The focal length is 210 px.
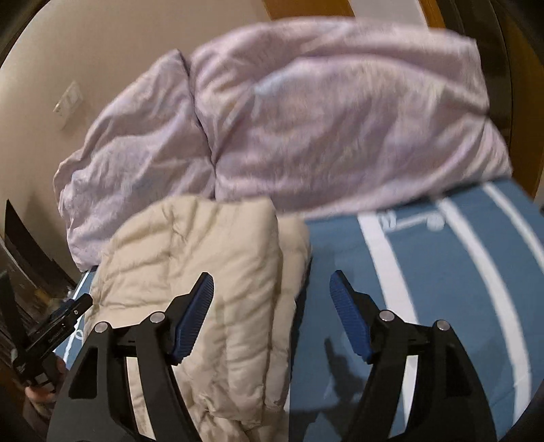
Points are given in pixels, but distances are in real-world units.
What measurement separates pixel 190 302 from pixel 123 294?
7.24 inches

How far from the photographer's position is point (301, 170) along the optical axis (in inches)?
11.29

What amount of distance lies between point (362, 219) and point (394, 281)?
0.111 meters

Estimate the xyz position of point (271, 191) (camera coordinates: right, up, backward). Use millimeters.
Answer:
(1, 44, -315)

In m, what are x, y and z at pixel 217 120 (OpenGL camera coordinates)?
(-0.078, 0.147, -0.275)

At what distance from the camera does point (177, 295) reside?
0.178 meters

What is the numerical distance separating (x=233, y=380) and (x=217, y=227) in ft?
0.460

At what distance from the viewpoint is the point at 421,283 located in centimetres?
18.2

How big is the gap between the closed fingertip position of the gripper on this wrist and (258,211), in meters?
0.068

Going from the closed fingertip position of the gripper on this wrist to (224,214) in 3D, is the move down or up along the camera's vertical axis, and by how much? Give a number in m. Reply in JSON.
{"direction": "up", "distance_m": 0.043}

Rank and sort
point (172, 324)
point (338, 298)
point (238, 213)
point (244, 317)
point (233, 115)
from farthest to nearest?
point (233, 115)
point (238, 213)
point (244, 317)
point (338, 298)
point (172, 324)

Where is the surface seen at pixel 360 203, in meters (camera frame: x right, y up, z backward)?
(0.132, 0.026, -0.289)

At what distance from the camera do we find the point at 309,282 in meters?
0.243

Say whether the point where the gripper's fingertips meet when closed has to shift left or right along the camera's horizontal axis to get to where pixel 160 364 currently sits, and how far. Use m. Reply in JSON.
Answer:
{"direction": "left", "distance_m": 0.035}

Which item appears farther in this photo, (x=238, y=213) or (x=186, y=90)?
(x=186, y=90)

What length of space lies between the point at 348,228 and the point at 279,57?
26.4cm

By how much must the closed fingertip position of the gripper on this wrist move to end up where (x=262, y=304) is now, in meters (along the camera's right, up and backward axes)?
(-0.007, -0.025, -0.017)

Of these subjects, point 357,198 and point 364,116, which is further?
point 357,198

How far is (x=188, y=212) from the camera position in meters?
0.234

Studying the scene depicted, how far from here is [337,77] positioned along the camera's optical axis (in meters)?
0.208

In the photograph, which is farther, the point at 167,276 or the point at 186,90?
the point at 186,90

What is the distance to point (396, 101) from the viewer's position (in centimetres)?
19.8

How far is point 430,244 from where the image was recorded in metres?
0.209

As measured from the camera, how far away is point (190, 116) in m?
0.323

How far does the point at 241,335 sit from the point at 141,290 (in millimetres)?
131

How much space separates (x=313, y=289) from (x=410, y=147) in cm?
22.1

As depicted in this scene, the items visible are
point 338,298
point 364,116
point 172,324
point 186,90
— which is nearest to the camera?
point 172,324
